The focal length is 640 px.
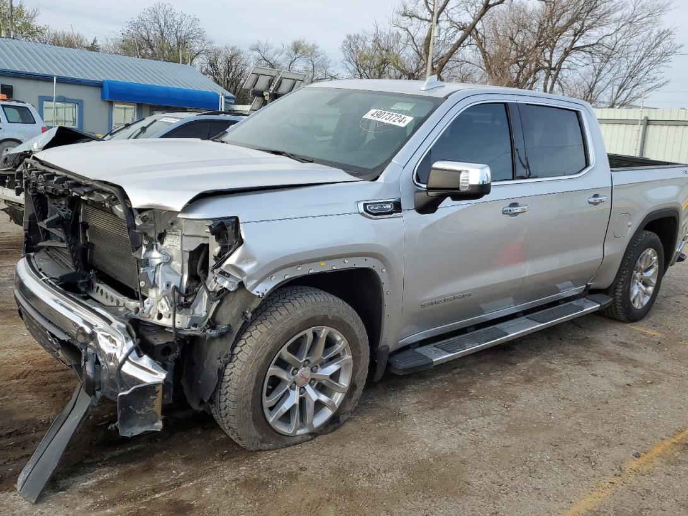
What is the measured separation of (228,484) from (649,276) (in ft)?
15.5

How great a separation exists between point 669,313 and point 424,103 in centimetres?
417

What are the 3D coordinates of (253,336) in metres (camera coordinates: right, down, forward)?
(-0.43, 0.38, 3.04)

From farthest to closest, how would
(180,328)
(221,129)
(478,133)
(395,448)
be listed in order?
(221,129), (478,133), (395,448), (180,328)

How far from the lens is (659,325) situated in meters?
6.18

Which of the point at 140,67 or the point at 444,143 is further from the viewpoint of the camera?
the point at 140,67

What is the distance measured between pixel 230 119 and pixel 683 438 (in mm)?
7351

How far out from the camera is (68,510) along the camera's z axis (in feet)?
9.16

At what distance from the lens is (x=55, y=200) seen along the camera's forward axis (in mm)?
3690

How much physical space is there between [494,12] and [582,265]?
32.6m

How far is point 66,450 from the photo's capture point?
313 cm

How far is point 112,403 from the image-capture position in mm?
3854

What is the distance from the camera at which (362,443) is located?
139 inches

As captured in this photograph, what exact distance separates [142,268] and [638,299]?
4850 mm

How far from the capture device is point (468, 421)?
392 centimetres

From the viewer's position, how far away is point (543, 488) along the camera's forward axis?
3.22 m

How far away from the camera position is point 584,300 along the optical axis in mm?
5401

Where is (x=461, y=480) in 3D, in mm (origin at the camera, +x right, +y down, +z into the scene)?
(603, 1137, 3254)

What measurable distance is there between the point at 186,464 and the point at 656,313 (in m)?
5.29

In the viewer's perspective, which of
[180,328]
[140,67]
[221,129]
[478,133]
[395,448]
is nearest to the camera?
[180,328]

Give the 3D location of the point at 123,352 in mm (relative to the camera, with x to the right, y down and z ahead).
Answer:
(-956, 408, 2769)

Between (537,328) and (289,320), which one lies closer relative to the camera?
(289,320)
